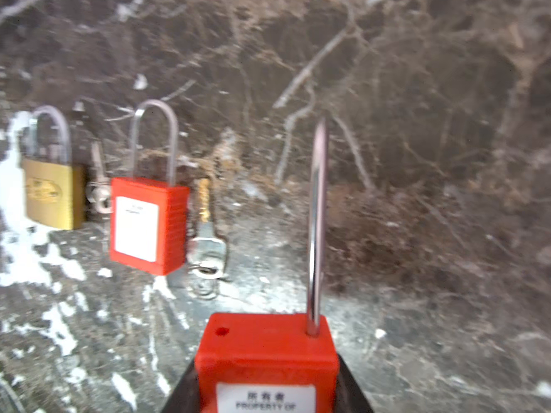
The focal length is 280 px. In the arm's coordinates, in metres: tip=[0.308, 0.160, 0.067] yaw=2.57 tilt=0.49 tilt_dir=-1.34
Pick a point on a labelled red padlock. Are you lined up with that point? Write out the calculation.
Labelled red padlock: at (267, 358)
Where the gripper would land: (261, 371)
Error right in the picture ~ 0.008 m
Error up in the picture ~ 0.017 m
Picture right, in the arm's axes = (cos(yaw), sin(yaw)) = (cos(2.57), sin(2.57)) = (-0.841, 0.541)
Picture up, in the arm's axes = (-sin(yaw), cos(yaw)) = (-0.541, -0.841)
Move = error right * picture right + error up * picture up = 0.008 * (-0.841, 0.541) + 0.017 * (-0.541, -0.841) = (-0.016, -0.010) m
New position = tip + move = (0.308, 0.160) + (-0.016, -0.010) = (0.292, 0.150) m
Length of the move = sqrt((-0.016)**2 + (-0.010)**2) = 0.019 m
Lined up (within 0.02 m)? 0.019 < 0.02, so yes
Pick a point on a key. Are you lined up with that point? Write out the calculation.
Key: at (206, 256)
Where the gripper would land: (261, 371)
Error right in the picture ~ -0.054 m
Error up in the picture ~ 0.018 m
Picture right, in the arm's axes = (cos(yaw), sin(yaw)) = (cos(2.57), sin(2.57)) = (-0.841, 0.541)
Picture up, in the arm's axes = (-sin(yaw), cos(yaw)) = (-0.541, -0.841)
Move = error right * picture right + error up * picture up = -0.054 * (-0.841, 0.541) + 0.018 * (-0.541, -0.841) = (0.036, -0.044) m
New position = tip + move = (0.308, 0.160) + (0.036, -0.044) = (0.344, 0.116) m
Length of the move = sqrt(0.036**2 + (-0.044)**2) = 0.057 m
Lined up (within 0.02 m)? 0.057 >= 0.02, so no
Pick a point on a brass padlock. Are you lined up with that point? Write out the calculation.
Brass padlock: at (54, 180)
Where the gripper would land: (261, 371)
Error right in the picture ~ -0.154 m
Error up in the picture ~ 0.058 m
Picture right, in the arm's axes = (cos(yaw), sin(yaw)) = (cos(2.57), sin(2.57)) = (-0.841, 0.541)
Picture up, in the arm's axes = (-sin(yaw), cos(yaw)) = (-0.541, -0.841)
Move = error right * picture right + error up * picture up = -0.154 * (-0.841, 0.541) + 0.058 * (-0.541, -0.841) = (0.098, -0.132) m
New position = tip + move = (0.308, 0.160) + (0.098, -0.132) = (0.406, 0.028) m
Length of the move = sqrt(0.098**2 + (-0.132)**2) = 0.164 m
Lined up (within 0.02 m)? 0.164 >= 0.02, so no
